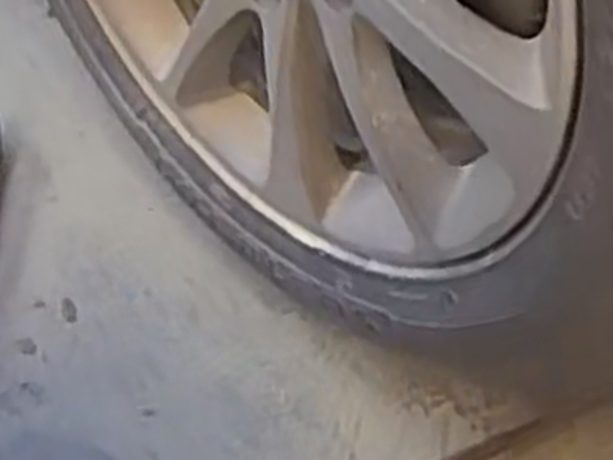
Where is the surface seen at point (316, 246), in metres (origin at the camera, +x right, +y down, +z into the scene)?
(0.006, 0.011, 0.823)

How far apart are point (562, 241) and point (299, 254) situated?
0.26 meters

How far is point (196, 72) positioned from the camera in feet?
2.83

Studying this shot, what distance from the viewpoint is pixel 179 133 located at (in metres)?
0.88

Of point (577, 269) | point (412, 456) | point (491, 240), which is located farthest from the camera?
point (412, 456)

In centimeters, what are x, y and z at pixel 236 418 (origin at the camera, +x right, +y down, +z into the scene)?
(-5.2, 14.1, 88.4)

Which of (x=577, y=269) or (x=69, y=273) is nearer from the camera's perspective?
(x=577, y=269)

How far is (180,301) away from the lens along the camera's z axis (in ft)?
3.05

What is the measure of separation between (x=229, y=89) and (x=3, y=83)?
23.8cm

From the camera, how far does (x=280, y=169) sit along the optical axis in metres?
0.82

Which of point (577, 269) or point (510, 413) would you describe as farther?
point (510, 413)

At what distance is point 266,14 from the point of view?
0.76 meters

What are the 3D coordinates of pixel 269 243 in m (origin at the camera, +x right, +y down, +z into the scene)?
(-0.027, 0.010, 0.852)

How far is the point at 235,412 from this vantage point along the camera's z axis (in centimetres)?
88.6

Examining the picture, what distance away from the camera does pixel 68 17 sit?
0.90 m

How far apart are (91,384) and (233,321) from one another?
12.2 centimetres

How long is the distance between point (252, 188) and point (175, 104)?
0.09 meters

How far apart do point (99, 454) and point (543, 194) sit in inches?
15.84

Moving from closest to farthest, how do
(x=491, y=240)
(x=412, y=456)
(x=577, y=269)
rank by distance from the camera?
(x=577, y=269)
(x=491, y=240)
(x=412, y=456)

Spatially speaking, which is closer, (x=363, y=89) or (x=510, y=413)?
(x=363, y=89)

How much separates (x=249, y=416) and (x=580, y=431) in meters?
0.24

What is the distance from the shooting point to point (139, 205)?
96.0 centimetres

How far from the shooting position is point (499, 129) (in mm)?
622
